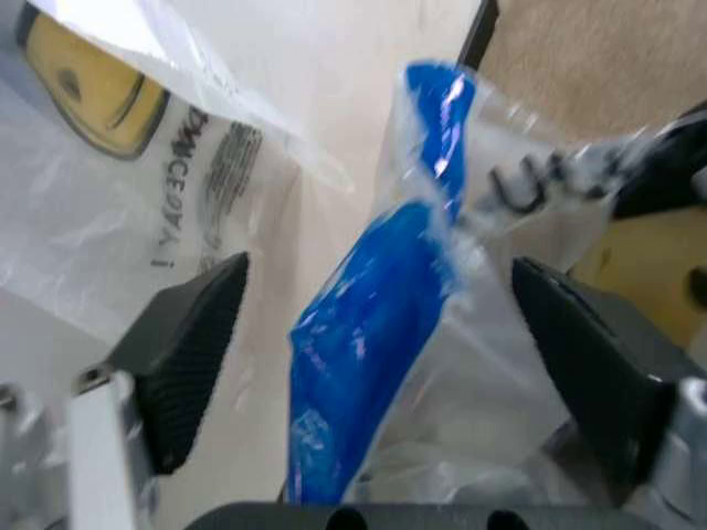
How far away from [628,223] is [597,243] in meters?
0.01

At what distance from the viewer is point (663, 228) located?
0.16 m

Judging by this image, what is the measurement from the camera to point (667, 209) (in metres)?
0.16

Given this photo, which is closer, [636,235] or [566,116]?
[636,235]

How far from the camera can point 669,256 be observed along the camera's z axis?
0.15 metres

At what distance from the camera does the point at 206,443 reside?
0.36 meters

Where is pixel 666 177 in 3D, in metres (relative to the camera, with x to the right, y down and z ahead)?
(0.138, -0.031, 0.155)

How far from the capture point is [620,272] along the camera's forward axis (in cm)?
16.9

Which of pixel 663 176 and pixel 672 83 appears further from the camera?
pixel 672 83

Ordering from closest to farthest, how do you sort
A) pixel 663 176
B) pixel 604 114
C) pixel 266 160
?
pixel 663 176
pixel 266 160
pixel 604 114

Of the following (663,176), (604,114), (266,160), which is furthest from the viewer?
(604,114)

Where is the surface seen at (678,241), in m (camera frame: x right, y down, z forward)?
(0.140, -0.009, 0.151)

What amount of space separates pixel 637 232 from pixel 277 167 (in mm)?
301

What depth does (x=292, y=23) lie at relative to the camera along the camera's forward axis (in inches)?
13.71

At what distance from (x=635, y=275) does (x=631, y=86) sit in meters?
0.44

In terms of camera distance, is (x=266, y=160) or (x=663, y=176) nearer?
(x=663, y=176)

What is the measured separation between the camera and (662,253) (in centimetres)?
15.6

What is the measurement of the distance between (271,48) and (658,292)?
322mm

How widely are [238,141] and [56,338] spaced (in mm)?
185

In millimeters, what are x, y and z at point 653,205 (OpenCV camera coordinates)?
(139, -22, 163)

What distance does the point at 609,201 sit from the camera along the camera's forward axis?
0.557 ft

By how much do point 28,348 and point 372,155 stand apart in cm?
36.9

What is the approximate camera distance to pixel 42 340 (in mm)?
249
